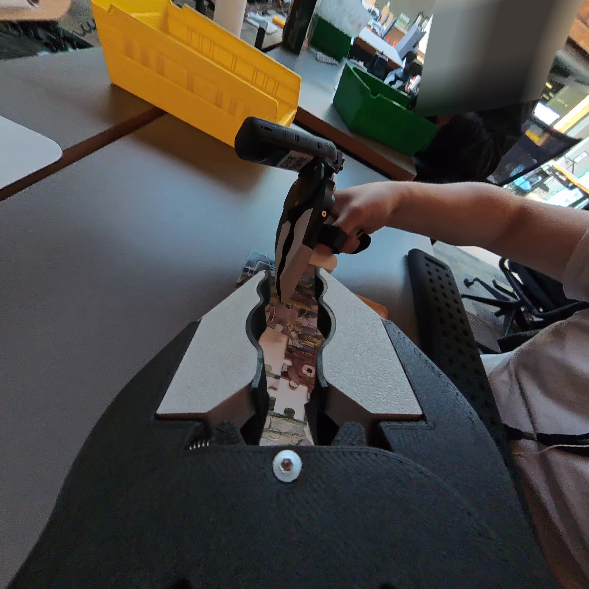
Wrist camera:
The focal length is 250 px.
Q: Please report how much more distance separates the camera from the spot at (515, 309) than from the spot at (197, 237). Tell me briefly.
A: About 141.0 cm.
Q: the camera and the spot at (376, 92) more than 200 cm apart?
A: no
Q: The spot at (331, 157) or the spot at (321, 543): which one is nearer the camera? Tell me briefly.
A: Pretty sure it's the spot at (321, 543).
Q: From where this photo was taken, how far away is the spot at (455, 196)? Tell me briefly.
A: Maybe 34.2 cm.
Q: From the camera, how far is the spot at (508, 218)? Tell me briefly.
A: Estimated at 36.3 cm.
